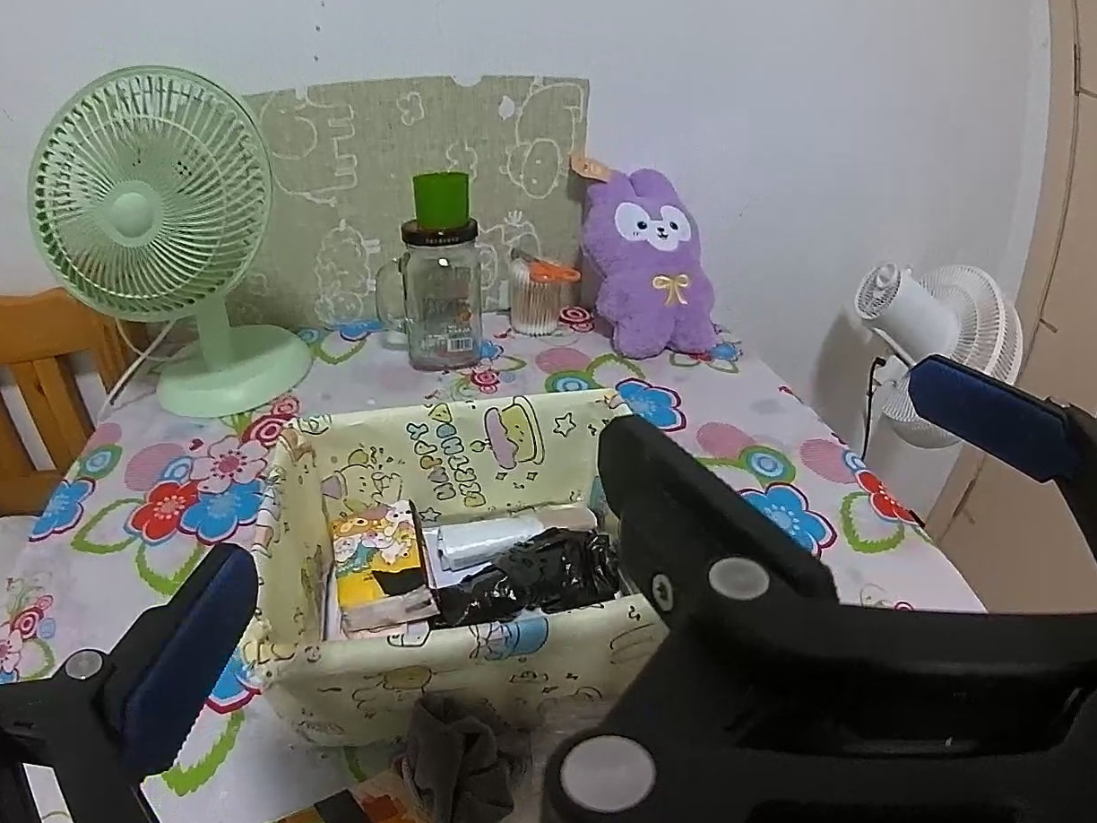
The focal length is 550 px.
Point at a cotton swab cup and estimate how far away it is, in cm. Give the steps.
Position in the image: (535, 297)
Opposite edges: (510, 289), (569, 307)
Span in pixels = √((569 − 510)² + (307 − 289)²) = 62 px
True span ≈ 7.1 cm
Distance = focal length × true span ÷ span in pixels = 550 × 7.1 ÷ 62 = 63.0 cm
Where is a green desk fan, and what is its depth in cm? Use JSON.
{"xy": [153, 239], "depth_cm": 35.1}
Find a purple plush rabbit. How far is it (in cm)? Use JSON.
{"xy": [652, 263], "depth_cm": 54.3}
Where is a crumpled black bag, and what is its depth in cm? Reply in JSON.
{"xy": [521, 575], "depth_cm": 26.7}
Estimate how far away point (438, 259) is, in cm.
48.8
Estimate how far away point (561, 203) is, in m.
0.622
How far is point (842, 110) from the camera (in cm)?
59.0
